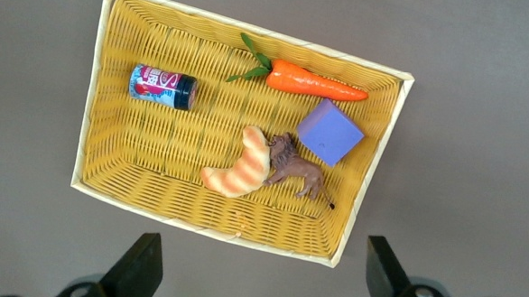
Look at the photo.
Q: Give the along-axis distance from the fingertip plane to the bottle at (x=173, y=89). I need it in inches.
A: 12 inches
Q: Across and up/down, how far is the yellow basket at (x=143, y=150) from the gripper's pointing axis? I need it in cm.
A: 21 centimeters to the left; 3 centimeters down
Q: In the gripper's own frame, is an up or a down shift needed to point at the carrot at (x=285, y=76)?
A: up
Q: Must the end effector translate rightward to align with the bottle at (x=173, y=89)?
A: nope
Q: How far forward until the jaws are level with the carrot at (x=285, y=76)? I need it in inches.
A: 12 inches
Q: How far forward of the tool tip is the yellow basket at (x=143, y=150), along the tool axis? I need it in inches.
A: 14 inches
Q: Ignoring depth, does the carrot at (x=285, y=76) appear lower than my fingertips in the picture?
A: nope
